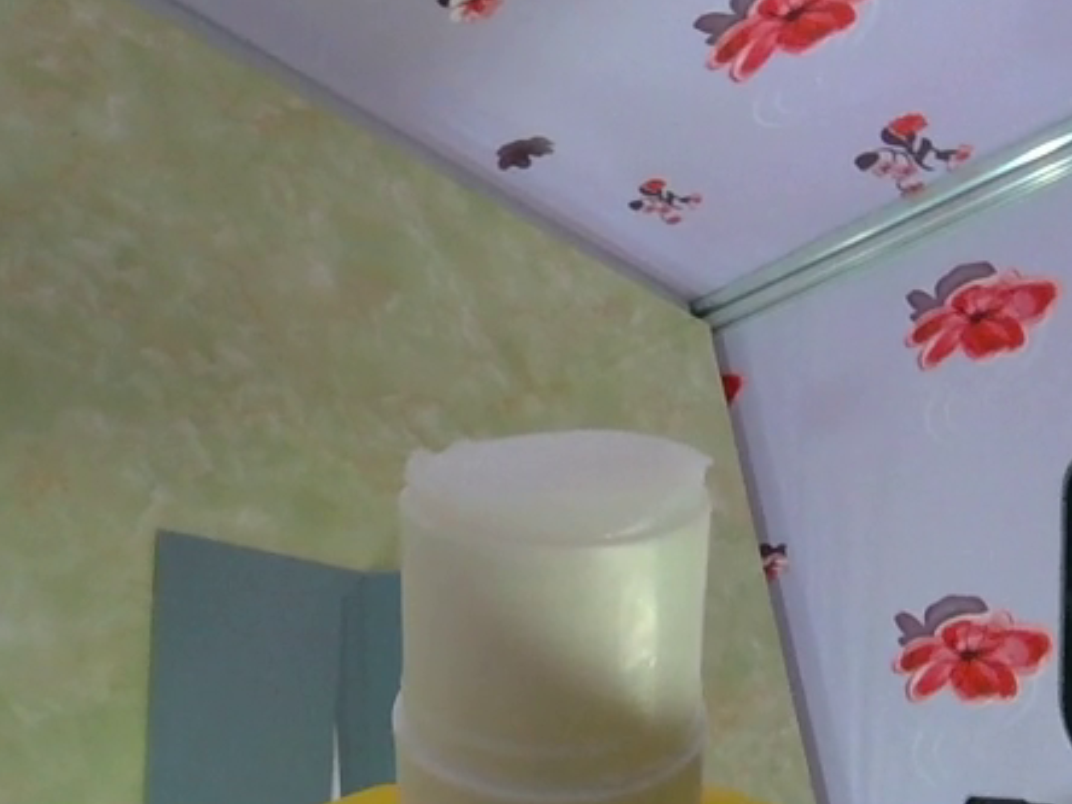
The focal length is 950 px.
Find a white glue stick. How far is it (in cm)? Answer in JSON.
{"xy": [554, 551], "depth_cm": 6.1}
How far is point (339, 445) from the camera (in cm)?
47.5
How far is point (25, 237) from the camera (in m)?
0.38
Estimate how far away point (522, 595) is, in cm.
6.2
